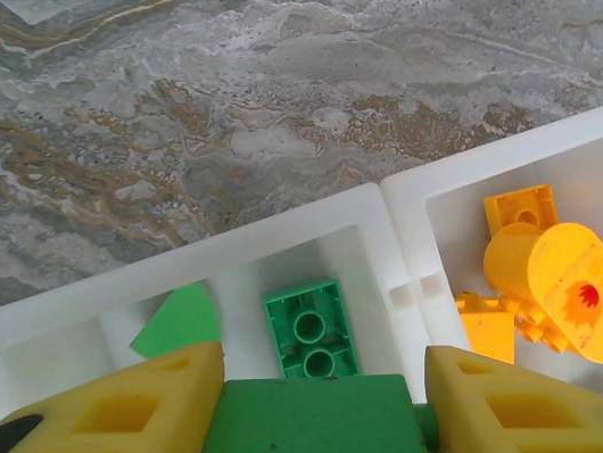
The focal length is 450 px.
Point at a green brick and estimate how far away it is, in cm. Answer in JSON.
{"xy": [302, 435], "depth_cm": 7.7}
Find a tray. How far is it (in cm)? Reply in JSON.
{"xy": [539, 145], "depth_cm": 14.2}
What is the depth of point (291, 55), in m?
0.209
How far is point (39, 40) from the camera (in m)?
0.189
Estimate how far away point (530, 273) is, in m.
0.173
